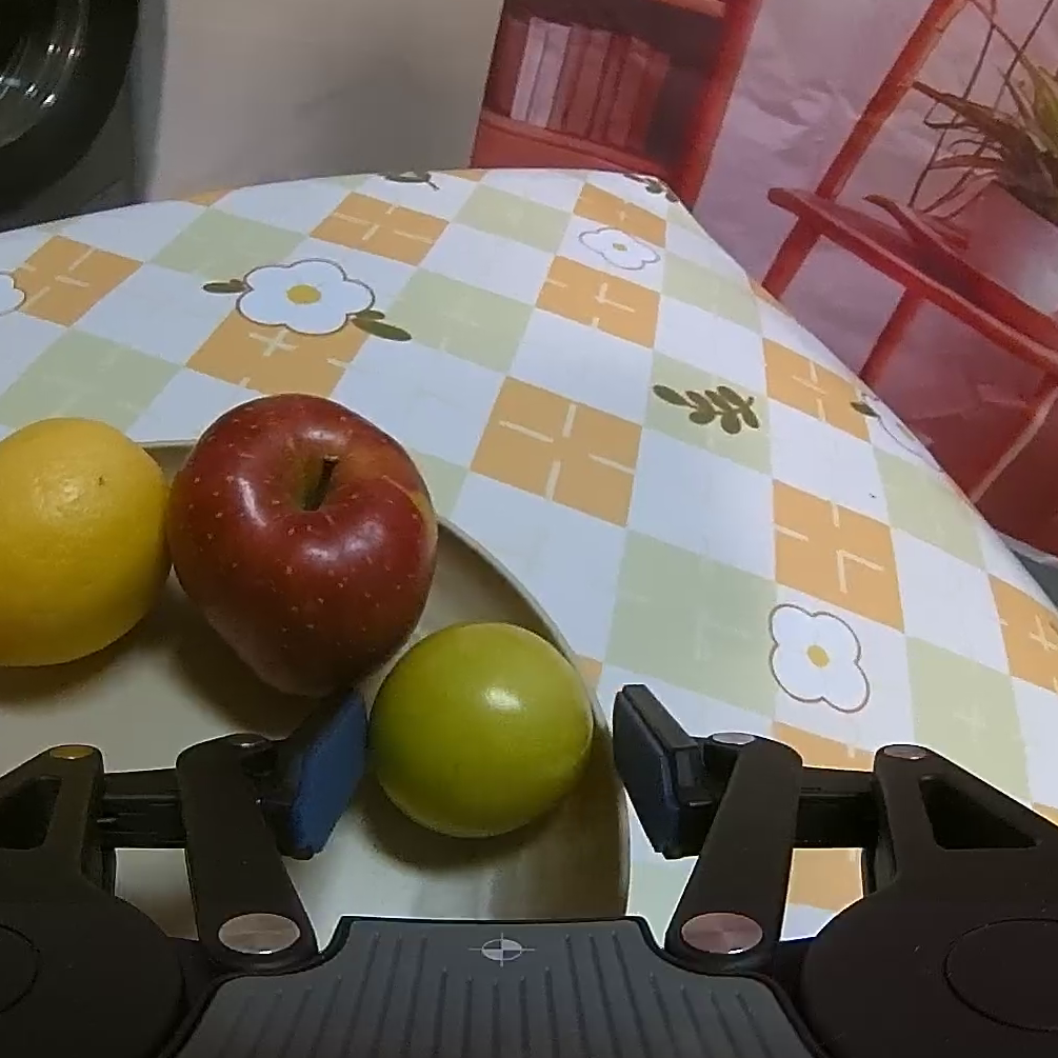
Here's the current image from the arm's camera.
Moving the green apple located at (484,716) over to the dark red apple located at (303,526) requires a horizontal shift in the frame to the left.
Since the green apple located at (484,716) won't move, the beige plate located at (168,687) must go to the right in the image to meet it.
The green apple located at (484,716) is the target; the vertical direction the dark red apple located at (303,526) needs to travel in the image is down.
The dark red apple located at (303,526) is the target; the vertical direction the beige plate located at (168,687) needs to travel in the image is up.
